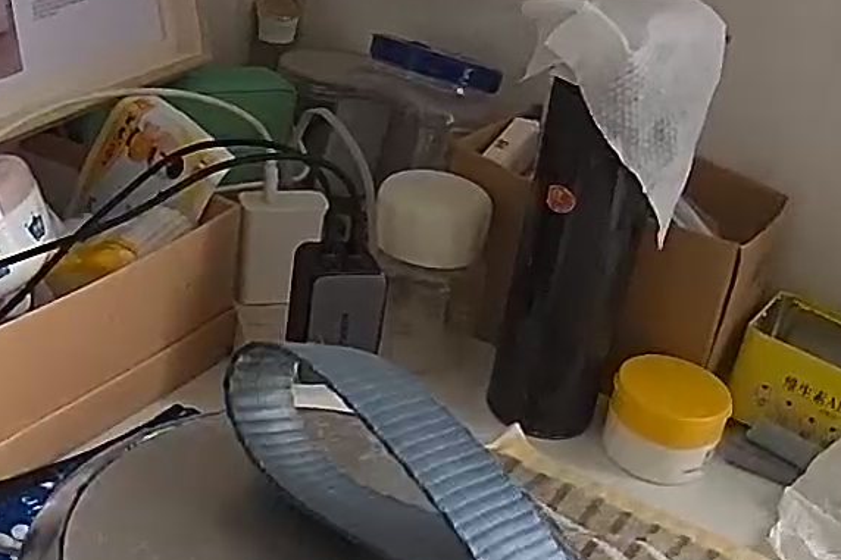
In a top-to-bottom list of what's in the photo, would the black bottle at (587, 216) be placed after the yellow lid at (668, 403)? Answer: no
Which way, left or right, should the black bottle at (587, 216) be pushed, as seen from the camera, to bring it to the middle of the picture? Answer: left
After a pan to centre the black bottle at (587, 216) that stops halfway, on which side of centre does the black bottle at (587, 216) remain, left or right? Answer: right
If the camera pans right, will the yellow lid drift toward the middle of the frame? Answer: yes
